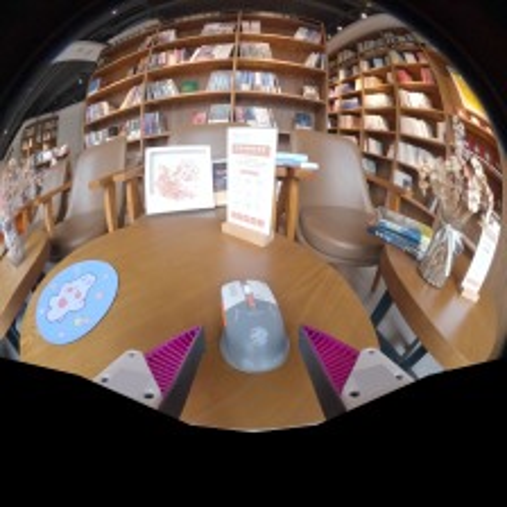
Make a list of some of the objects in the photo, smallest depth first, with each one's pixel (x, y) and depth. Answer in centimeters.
1. gray computer mouse: [254, 338], 16.9 cm
2. white sign with wooden base: [252, 152], 31.4 cm
3. book: [419, 234], 39.3 cm
4. book: [381, 234], 43.7 cm
5. white framed picture: [179, 177], 74.0 cm
6. book: [218, 166], 83.2 cm
7. brown leather chair: [191, 134], 83.2 cm
8. brown leather chair: [336, 209], 91.2 cm
9. book: [198, 116], 156.8 cm
10. book: [302, 121], 157.2 cm
11. book: [399, 177], 165.2 cm

